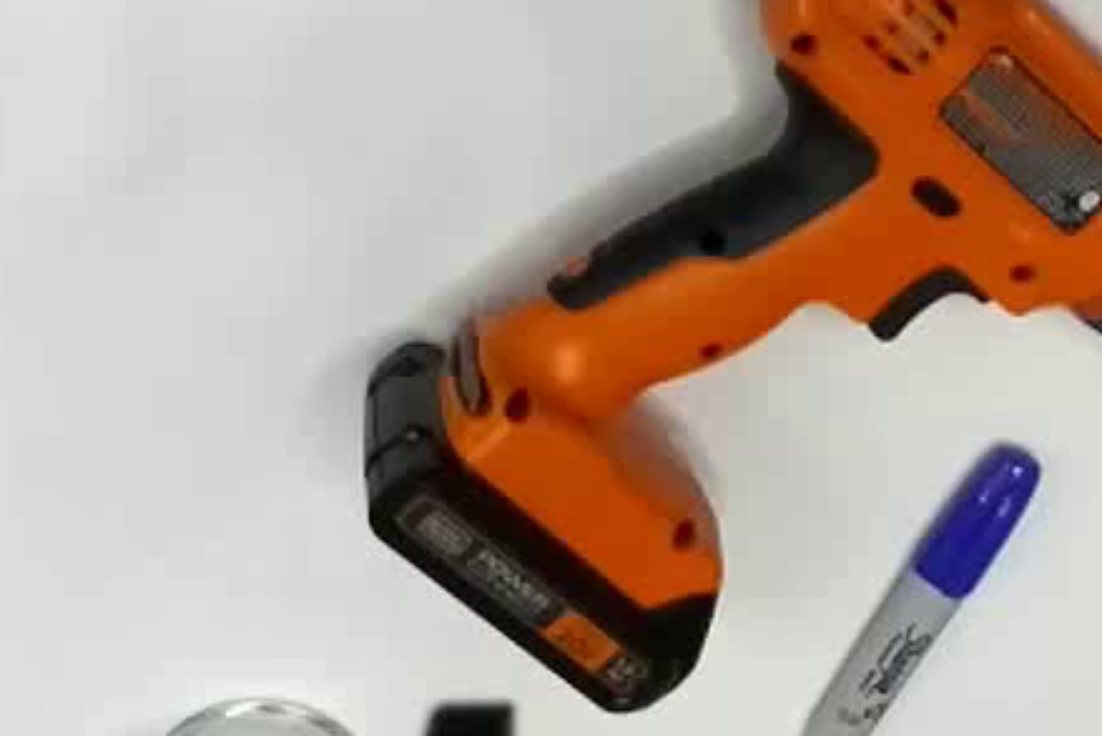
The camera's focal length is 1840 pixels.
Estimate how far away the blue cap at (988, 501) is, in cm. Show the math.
Actual span ≈ 5.1 cm
Opposite edges: (933, 585), (1023, 449)
Span in the image = sqrt((1023 - 933)^2 + (585 - 449)^2) = 163 px
Distance from the camera = focal length * actual span / span in the image = 1840 * 5.1 / 163 = 57.6 cm
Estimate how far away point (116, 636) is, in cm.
58.9
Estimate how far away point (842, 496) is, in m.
0.580
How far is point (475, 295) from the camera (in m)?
0.531
